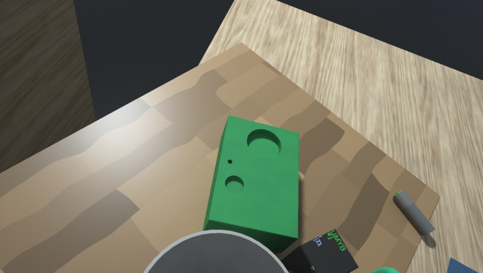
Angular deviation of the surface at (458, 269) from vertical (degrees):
0
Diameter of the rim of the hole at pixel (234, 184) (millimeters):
17
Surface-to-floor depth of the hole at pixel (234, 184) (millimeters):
4
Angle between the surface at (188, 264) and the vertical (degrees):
10
